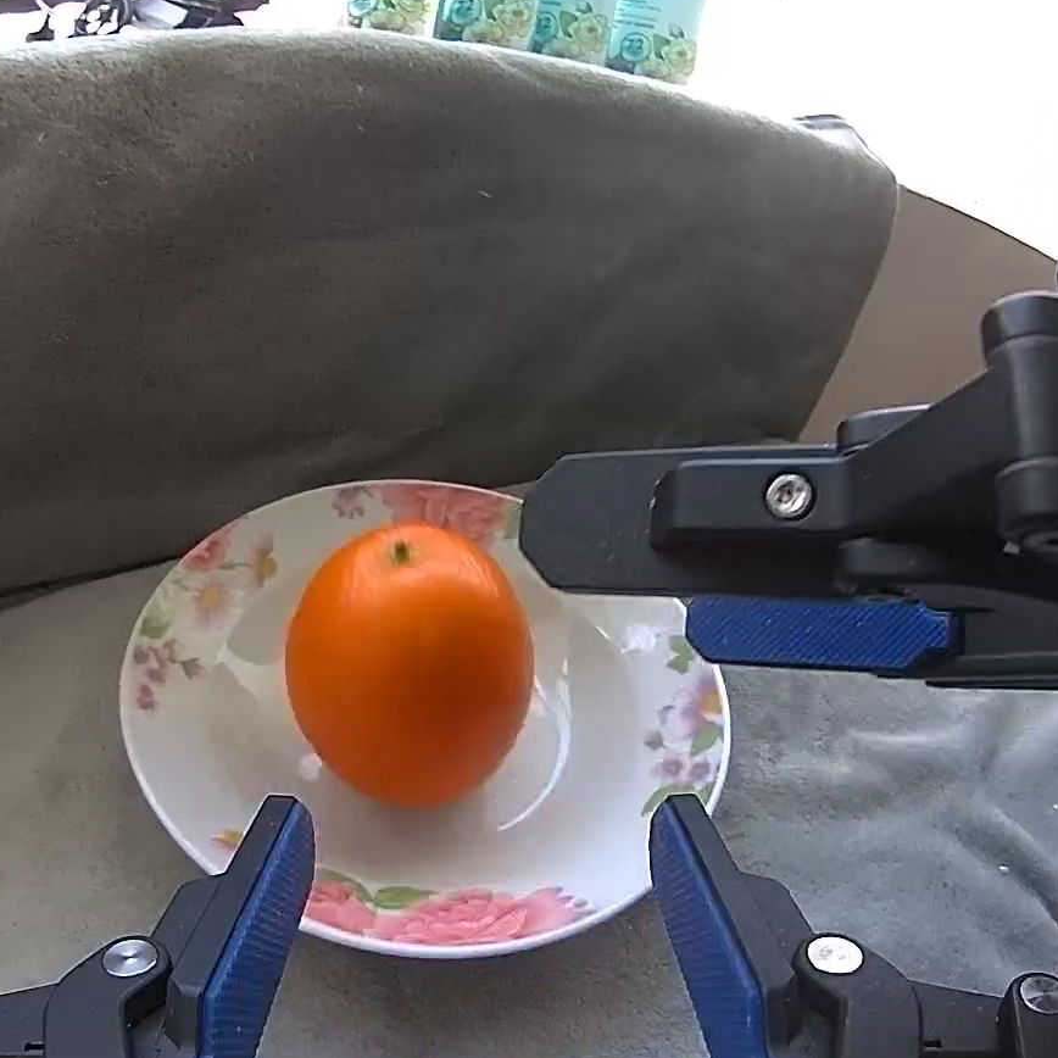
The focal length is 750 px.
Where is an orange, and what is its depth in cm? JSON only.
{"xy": [410, 664], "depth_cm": 16.1}
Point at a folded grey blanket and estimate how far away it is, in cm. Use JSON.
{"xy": [133, 296], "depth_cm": 19.9}
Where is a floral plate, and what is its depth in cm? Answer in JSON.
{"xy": [356, 844], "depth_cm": 19.2}
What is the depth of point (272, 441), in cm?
27.7
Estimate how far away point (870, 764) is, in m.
0.246
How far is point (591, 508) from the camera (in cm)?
9.7
